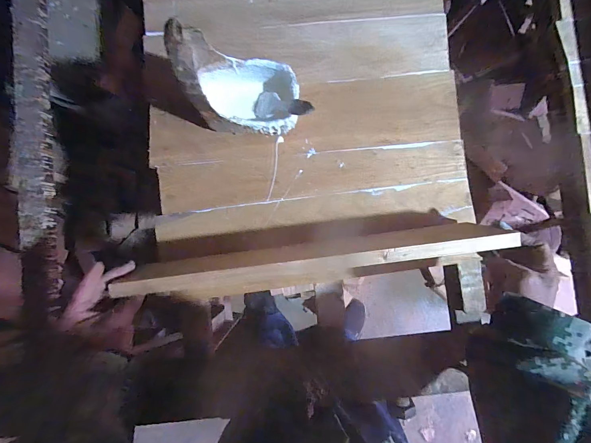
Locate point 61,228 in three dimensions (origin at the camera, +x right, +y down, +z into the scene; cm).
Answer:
(-90.1, 2.6, 118.5)

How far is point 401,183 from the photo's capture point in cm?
54.4

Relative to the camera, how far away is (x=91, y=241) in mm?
1300

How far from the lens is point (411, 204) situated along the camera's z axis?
54.6 centimetres

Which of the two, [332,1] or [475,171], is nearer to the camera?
[332,1]

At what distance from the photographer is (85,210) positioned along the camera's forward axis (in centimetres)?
125.3

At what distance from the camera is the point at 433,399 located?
1307 millimetres

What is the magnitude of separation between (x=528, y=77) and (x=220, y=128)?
1.140 metres

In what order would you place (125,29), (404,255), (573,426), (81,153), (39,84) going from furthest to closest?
(81,153)
(125,29)
(39,84)
(404,255)
(573,426)

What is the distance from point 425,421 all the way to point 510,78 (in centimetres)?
139.0

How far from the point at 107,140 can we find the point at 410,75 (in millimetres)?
1138

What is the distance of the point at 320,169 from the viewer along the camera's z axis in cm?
54.7

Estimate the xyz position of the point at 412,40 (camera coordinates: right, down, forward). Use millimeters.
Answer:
(212, -328, 545)

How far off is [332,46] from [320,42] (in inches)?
0.93

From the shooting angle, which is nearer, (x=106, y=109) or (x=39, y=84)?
(x=39, y=84)

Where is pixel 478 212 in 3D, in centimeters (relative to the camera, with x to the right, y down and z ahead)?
(68.1, -3.4, 112.9)

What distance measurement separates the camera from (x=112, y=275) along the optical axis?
0.426 meters

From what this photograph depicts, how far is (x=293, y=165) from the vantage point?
0.549 metres

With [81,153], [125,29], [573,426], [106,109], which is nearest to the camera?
[573,426]

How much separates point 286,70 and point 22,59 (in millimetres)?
565

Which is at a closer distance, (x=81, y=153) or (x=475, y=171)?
(x=475, y=171)

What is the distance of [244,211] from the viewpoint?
21.62 inches

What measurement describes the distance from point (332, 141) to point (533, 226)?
1.072 meters
